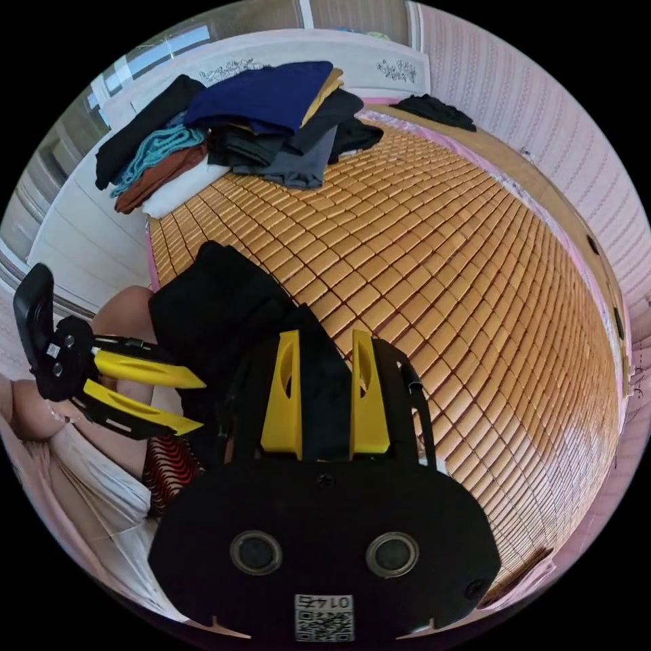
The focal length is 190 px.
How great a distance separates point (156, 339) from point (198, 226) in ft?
0.760

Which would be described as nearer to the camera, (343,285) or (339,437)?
(339,437)

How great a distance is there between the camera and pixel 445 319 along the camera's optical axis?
0.210 meters

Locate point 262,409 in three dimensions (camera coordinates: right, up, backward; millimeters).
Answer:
(-26, -30, -70)

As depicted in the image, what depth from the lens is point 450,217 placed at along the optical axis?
258mm

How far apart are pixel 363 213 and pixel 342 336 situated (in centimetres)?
20.4

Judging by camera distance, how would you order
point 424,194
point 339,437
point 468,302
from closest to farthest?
1. point 339,437
2. point 468,302
3. point 424,194

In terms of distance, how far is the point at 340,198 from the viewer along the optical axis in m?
0.278

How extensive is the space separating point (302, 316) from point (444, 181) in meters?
0.430

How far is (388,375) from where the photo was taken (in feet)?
0.274

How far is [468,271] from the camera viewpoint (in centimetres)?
22.8

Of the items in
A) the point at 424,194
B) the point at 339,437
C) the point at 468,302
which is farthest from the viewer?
the point at 424,194

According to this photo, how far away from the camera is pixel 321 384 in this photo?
18.3 centimetres

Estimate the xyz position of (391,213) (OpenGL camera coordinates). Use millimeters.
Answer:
(102, 192, -261)

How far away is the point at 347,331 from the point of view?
211mm

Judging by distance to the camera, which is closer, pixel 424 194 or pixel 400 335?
pixel 400 335

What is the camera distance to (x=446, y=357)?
19.7 cm

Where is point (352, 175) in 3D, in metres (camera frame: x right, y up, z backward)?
(0.048, 0.309, -0.297)

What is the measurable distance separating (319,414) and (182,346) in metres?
0.194

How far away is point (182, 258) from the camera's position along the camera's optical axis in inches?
10.59

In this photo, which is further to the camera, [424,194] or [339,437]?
[424,194]

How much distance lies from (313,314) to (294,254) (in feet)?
0.331

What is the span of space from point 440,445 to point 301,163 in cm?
48.0
